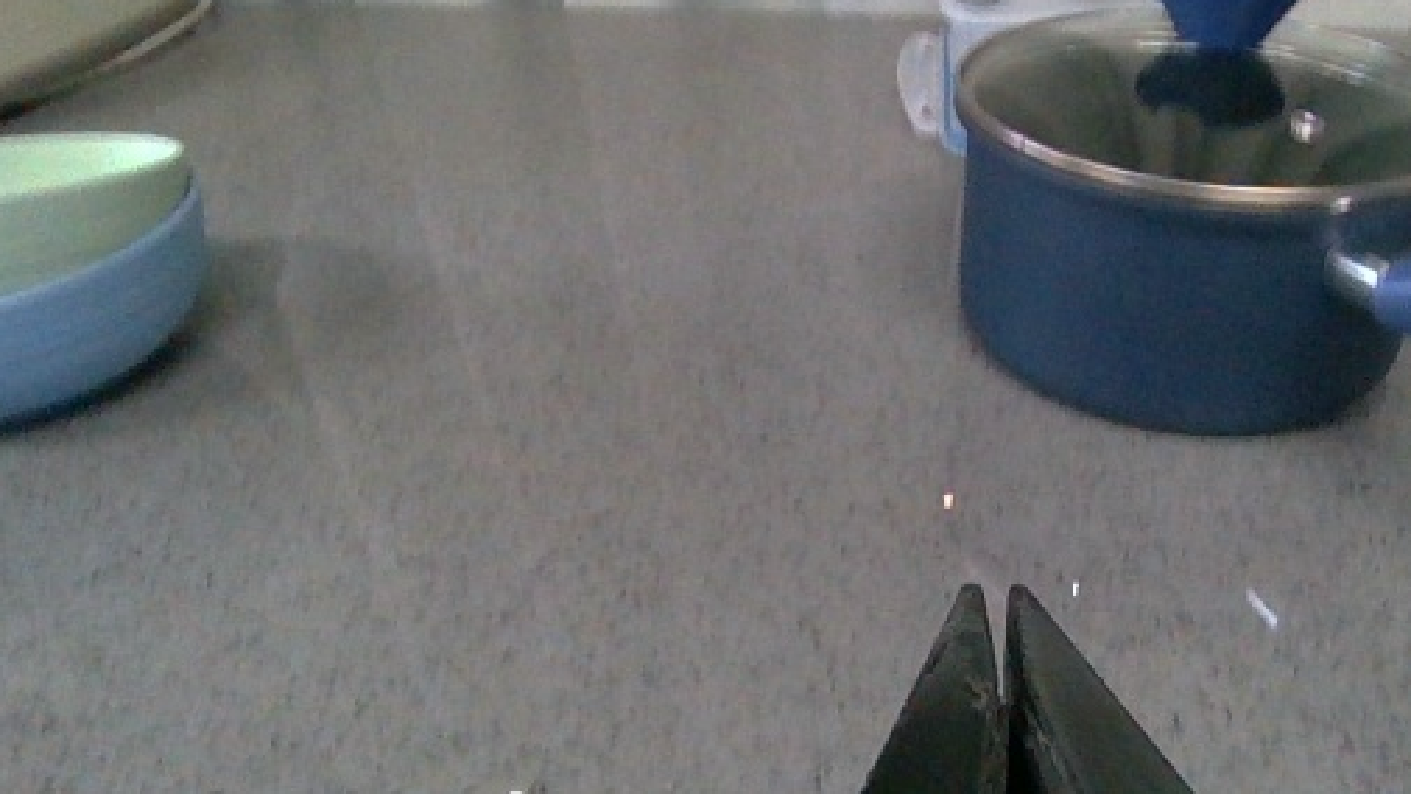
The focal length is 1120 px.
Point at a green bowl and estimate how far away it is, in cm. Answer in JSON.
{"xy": [124, 185], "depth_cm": 34.5}
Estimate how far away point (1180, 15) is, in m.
0.35
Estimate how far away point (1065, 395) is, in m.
0.37
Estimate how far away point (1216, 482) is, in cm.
34.1
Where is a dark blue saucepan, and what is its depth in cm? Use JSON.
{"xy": [1197, 253], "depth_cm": 31.9}
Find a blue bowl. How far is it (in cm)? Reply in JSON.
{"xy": [54, 339], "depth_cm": 33.9}
